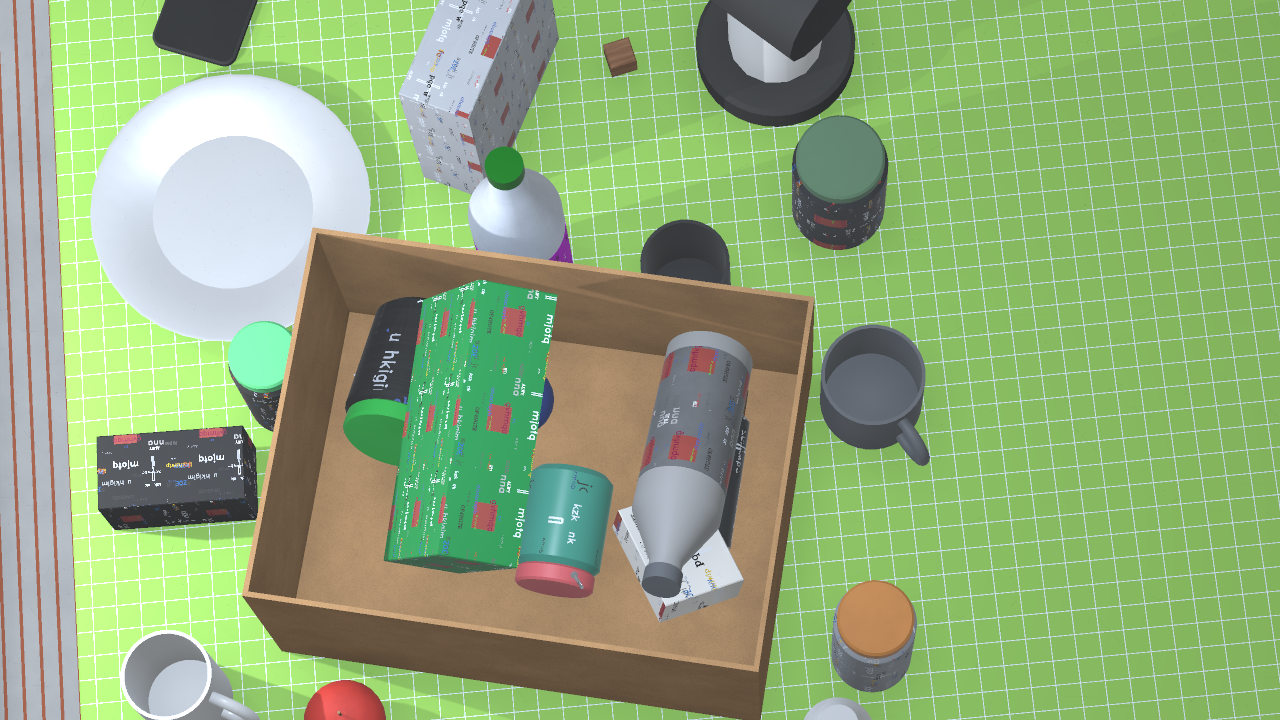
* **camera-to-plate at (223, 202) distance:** 9.7 feet.
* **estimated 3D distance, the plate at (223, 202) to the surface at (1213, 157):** 2.8 feet.
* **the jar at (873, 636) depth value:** 8.9 feet.
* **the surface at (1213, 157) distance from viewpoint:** 9.7 feet.
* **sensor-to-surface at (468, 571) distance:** 8.8 feet.
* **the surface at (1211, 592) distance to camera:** 9.3 feet.
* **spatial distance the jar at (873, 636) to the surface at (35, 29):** 5.6 feet.
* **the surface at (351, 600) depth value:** 9.4 feet.
